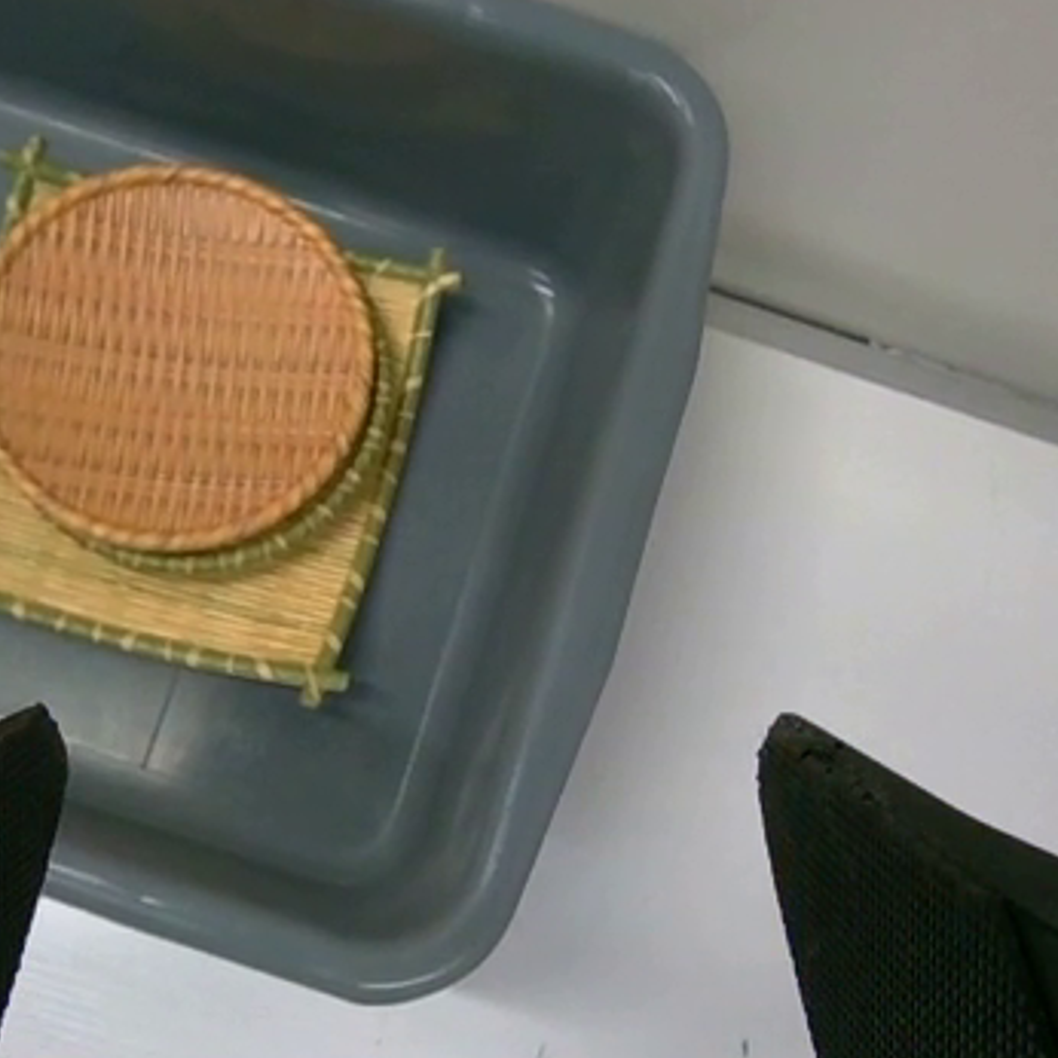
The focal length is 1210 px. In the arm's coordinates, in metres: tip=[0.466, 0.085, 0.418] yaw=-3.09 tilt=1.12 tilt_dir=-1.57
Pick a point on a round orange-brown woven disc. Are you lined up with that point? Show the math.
Round orange-brown woven disc: pixel (166, 353)
Spot straight below the gripper: (360, 841)
Gap right in the picture ≈ -0.093 m
Gap up in the picture ≈ 0.213 m
Picture right, in the arm's axes = (cos(yaw), sin(yaw)) = (cos(-3.09), sin(-3.09)) = (-0.999, -0.052)
Picture up, in the arm's axes = (-sin(yaw), cos(yaw)) = (0.052, -0.999)
Move = gap right × picture right + gap up × picture up = -0.093 × (-0.999, -0.052) + 0.213 × (0.052, -0.999) = (0.104, -0.208) m
Target = tip + move = (0.466, 0.085) + (0.104, -0.208) = (0.570, -0.123) m
Length of the move = √(0.104² + (-0.208)²) = 0.233 m
Lined up (within 0.02 m)? 0.233 ≥ 0.02, so no
